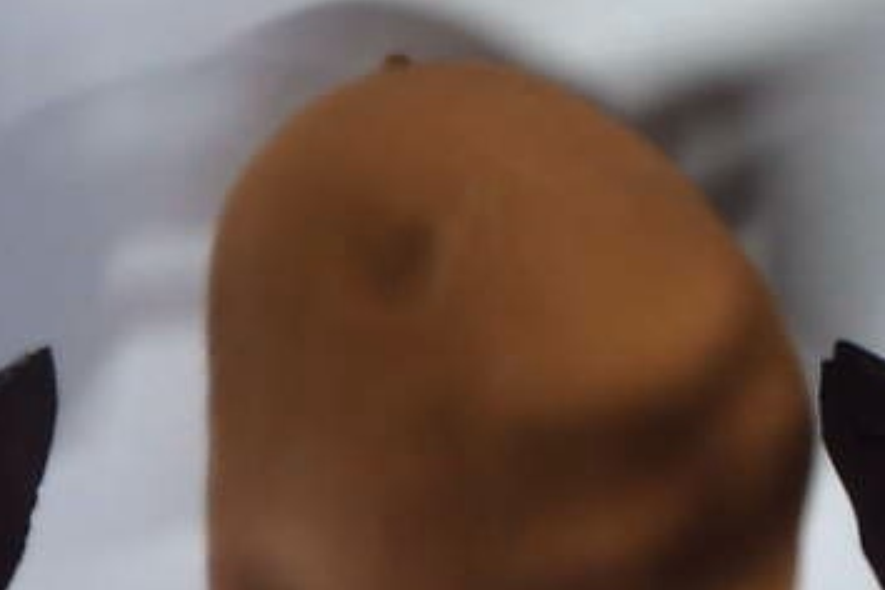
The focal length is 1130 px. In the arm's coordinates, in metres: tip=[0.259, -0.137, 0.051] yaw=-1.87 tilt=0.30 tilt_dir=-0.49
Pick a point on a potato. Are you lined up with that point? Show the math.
Potato: pixel (501, 431)
Where the gripper would land: (443, 385)
Offset right in the image ≈ 0.004 m
Offset up in the image ≈ 0.003 m
Image right, in the arm's axes = (cos(yaw), sin(yaw)) = (cos(-1.87), sin(-1.87)) = (-0.295, -0.956)
Image up, in the arm's axes = (-sin(yaw), cos(yaw)) = (0.956, -0.295)
Move = offset right × image right + offset up × image up = 0.004 × (-0.295, -0.956) + 0.003 × (0.956, -0.295) = (0.002, -0.005) m
Target = tip + move = (0.259, -0.137) + (0.002, -0.005) = (0.261, -0.142) m
Distance to move = √(0.002² + (-0.005)²) = 0.005 m
Lined up (within 0.02 m)? 0.005 < 0.02, so yes
